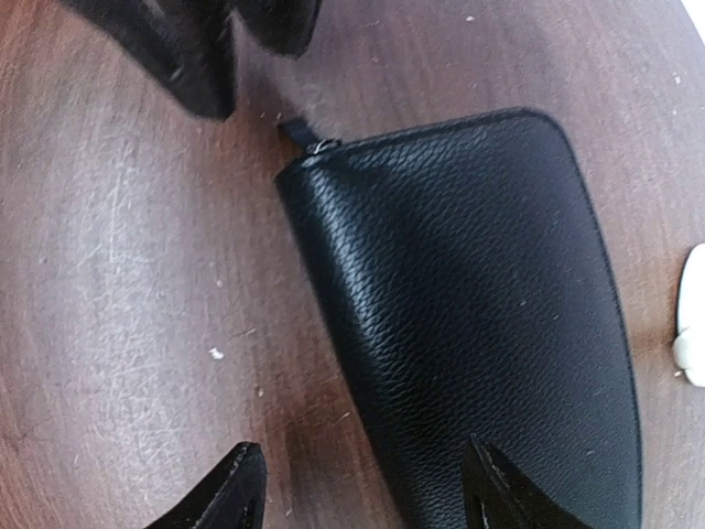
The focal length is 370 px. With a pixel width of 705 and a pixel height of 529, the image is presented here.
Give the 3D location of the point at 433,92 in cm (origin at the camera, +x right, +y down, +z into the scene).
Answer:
(3.3, -7.4, 14.9)

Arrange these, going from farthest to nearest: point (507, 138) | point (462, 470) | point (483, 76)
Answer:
point (483, 76) → point (507, 138) → point (462, 470)

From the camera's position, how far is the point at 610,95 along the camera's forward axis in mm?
183

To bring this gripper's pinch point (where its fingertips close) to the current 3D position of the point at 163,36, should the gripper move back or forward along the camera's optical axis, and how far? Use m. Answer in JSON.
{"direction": "back", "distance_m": 0.030}

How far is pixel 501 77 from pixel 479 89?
19 mm

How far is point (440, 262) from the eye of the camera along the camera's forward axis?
0.106m

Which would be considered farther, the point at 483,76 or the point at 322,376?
the point at 483,76

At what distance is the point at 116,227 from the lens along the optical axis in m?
0.113

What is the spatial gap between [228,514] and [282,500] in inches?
2.22

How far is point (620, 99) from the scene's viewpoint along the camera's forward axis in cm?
18.5

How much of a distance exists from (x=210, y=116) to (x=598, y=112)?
208 mm

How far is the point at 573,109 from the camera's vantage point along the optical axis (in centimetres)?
17.0

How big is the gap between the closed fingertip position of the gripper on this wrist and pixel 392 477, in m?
0.022

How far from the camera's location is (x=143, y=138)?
11.8 cm

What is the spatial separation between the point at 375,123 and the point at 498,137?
0.161 feet

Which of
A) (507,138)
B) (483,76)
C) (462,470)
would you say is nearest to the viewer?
(462,470)

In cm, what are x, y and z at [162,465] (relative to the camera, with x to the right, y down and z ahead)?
(-7.0, 7.3, 10.7)

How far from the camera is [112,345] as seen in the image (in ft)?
0.356

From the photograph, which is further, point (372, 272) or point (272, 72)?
point (272, 72)

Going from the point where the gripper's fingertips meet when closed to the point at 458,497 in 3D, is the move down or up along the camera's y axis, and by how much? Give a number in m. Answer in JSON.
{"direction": "down", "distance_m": 0.022}

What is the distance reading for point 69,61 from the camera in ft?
0.368

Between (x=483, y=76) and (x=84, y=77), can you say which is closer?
(x=84, y=77)

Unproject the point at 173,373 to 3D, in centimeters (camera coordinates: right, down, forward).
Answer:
(-6.3, 3.8, 11.3)

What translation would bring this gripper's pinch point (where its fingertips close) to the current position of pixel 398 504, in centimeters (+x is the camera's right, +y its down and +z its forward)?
(1.2, 2.7, 1.5)

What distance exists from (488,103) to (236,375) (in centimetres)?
15.6

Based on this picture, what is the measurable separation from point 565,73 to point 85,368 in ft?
0.888

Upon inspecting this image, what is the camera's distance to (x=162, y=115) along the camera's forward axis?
0.397ft
